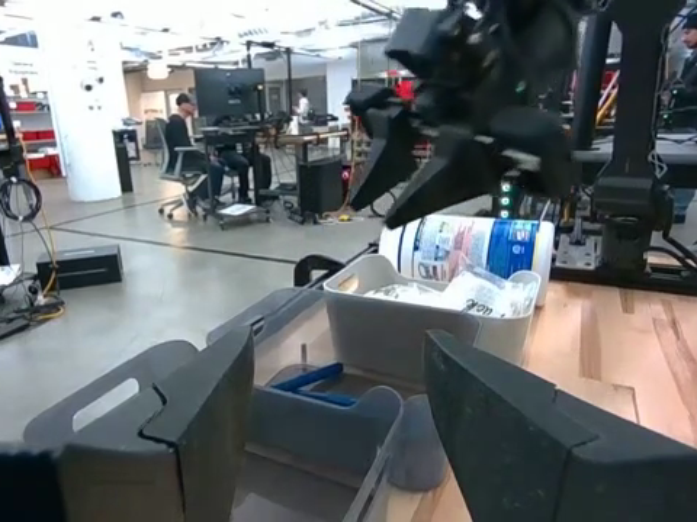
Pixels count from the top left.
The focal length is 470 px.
Measured at the fingertips, my distance to the white plastic bin at [381, 326] is 266 mm.
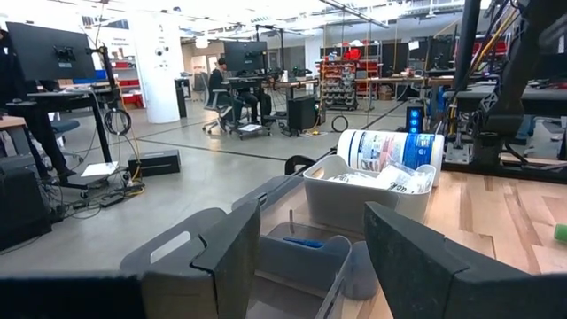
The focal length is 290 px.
Measured at the fingertips, my distance to the white plastic bin at [337, 198] is 266 mm.
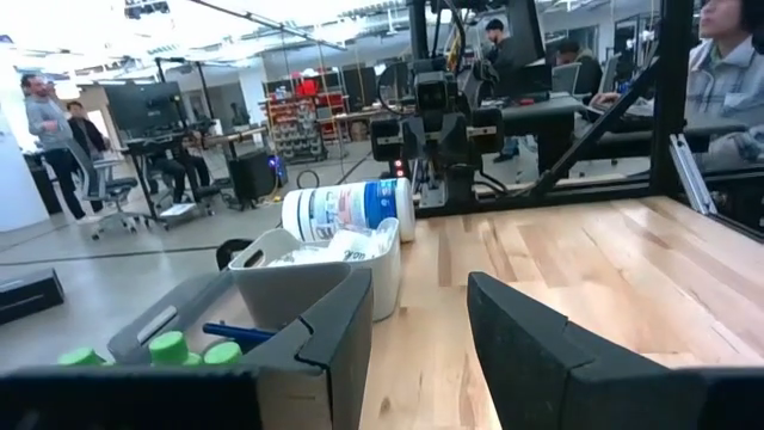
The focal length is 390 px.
Measured at the fingertips, my distance to the small green bottle at [168, 346] is 225 mm.
